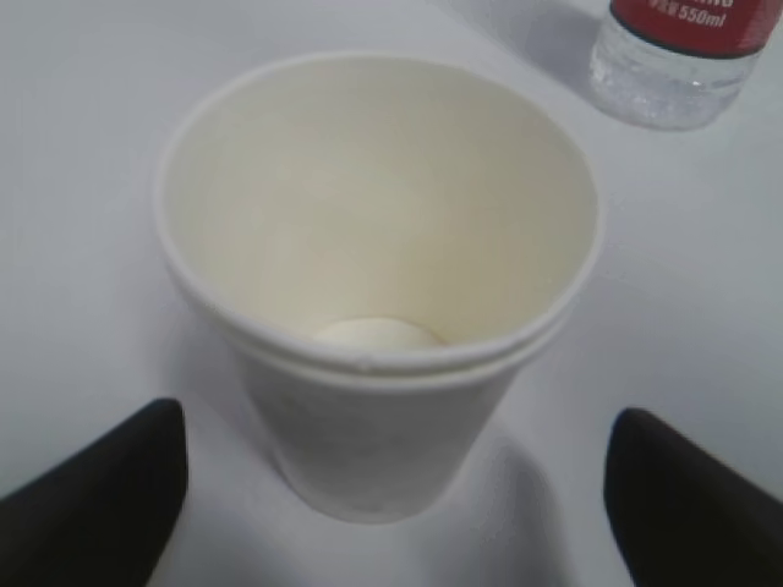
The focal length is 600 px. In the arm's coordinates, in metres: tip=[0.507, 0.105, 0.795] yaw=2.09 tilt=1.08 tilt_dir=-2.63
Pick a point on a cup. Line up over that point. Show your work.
Cup: at (381, 245)
Going straight down, the gripper lands at: (397, 495)
Gap right in the picture: about -0.006 m
Gap up in the picture: about 0.050 m
Picture right, in the arm's axes = (cos(yaw), sin(yaw)) = (cos(2.09), sin(2.09)) = (-0.496, 0.868)
Picture up, in the arm's axes = (-sin(yaw), cos(yaw)) = (-0.868, -0.496)
Move = gap right * picture right + gap up * picture up = -0.006 * (-0.496, 0.868) + 0.050 * (-0.868, -0.496) = (-0.040, -0.030) m
Target = tip + move = (0.507, 0.105) + (-0.040, -0.030) = (0.467, 0.075) m
Length of the move = sqrt((-0.040)^2 + (-0.030)^2) = 0.050 m
Lined up already (within 0.02 m)? 0.050 >= 0.02, so no
